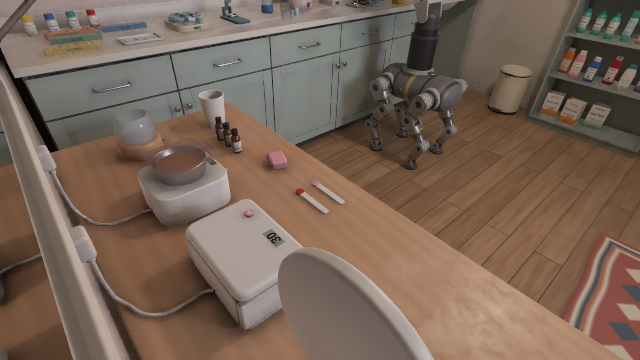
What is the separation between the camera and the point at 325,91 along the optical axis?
7.588 feet

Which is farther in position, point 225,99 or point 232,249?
point 225,99

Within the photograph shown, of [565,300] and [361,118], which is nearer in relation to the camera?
[565,300]

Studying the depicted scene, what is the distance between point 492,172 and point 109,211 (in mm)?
2243

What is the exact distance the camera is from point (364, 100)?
2.644 metres

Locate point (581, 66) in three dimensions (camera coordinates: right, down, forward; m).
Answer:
(1.944, -0.844, 2.536)

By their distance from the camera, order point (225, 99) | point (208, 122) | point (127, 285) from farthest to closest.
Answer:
point (225, 99) > point (208, 122) > point (127, 285)

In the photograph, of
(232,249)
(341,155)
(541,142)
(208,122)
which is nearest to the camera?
(232,249)

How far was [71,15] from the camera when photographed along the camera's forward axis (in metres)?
1.579

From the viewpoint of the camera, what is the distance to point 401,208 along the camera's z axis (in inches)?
77.54

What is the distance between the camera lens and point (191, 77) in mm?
1650

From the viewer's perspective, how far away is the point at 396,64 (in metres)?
2.248

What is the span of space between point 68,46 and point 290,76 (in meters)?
1.084

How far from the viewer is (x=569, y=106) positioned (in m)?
2.692

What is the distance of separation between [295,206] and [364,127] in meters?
2.084

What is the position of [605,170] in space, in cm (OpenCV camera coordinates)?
(196.9, -6.6, 235.3)

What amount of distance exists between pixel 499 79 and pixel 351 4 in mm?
1507

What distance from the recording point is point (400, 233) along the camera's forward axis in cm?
71.6

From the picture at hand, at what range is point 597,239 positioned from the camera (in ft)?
5.951

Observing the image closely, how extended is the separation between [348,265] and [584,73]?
3352 millimetres

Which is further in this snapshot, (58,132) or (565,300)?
(565,300)

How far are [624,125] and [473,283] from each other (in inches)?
117.09

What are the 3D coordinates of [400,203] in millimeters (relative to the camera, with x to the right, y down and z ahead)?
(473, 138, 2005)
